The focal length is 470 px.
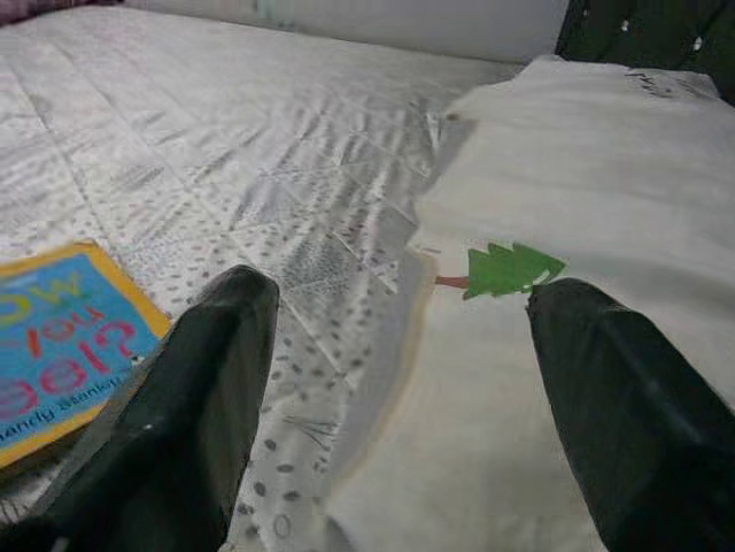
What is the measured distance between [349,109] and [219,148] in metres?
0.28

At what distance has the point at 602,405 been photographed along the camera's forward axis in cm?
7.3

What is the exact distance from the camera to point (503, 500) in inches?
6.63

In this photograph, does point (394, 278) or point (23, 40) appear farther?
point (23, 40)

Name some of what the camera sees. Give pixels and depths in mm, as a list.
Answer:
- soft pillow (597, 185): 257 mm

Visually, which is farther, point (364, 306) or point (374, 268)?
point (374, 268)

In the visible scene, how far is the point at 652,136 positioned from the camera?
298 mm

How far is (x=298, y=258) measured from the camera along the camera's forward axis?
43.8 cm

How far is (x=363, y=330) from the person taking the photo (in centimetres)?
37.0

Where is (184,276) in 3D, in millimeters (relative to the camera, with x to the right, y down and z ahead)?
(-155, 4, 395)

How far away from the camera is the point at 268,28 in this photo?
1.36 metres

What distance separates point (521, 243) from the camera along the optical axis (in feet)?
0.77

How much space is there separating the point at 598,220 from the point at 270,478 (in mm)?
222

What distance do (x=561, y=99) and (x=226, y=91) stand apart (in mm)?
624

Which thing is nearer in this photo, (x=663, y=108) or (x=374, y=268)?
(x=663, y=108)

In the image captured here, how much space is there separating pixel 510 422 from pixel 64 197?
19.29 inches

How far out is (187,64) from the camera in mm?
941

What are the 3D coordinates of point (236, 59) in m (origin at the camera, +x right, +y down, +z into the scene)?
(-0.287, -0.464, 1.017)
